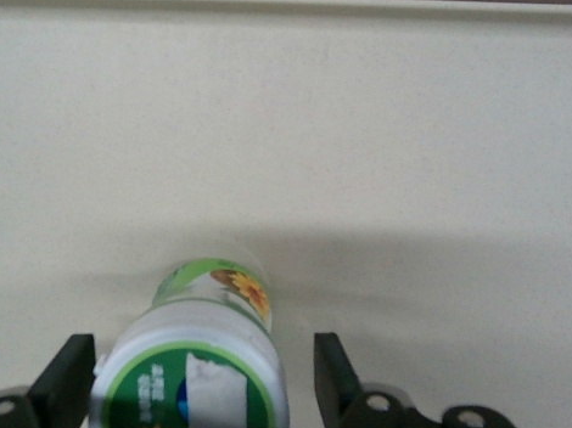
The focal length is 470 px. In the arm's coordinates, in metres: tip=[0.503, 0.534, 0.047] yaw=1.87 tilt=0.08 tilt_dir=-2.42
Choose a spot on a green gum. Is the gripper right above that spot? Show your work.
Green gum: at (194, 390)
Spot straight below the gripper: (206, 345)
Offset right in the picture ≈ 0.000 m
Offset up in the picture ≈ 0.000 m
Picture right, in the arm's axes = (cos(yaw), sin(yaw)) = (cos(1.87), sin(1.87)) = (-0.295, 0.956)
Picture up, in the arm's axes = (-sin(yaw), cos(yaw)) = (-0.956, -0.295)
Move = offset right × picture right + offset up × picture up = 0.000 × (-0.295, 0.956) + 0.000 × (-0.956, -0.295) = (0.000, 0.000) m
Target = tip + move = (0.503, 0.534) + (0.000, 0.000) = (0.503, 0.534) m
Distance to move = √(0.000² + 0.000²) = 0.000 m
Lined up (within 0.02 m)? 0.000 < 0.02, so yes
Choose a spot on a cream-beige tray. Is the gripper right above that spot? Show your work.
Cream-beige tray: at (206, 111)
Spot straight below the gripper: (206, 345)
Offset right in the picture ≈ -0.004 m
Offset up in the picture ≈ 0.082 m
Picture right, in the arm's axes = (cos(yaw), sin(yaw)) = (cos(1.87), sin(1.87)) = (-0.295, 0.956)
Picture up, in the arm's axes = (-sin(yaw), cos(yaw)) = (-0.956, -0.295)
Move = offset right × picture right + offset up × picture up = -0.004 × (-0.295, 0.956) + 0.082 × (-0.956, -0.295) = (-0.077, -0.028) m
Target = tip + move = (0.503, 0.534) + (-0.077, -0.028) = (0.426, 0.506) m
Distance to move = √((-0.077)² + (-0.028)²) = 0.082 m
Lined up (within 0.02 m)? 0.082 ≥ 0.02, so no
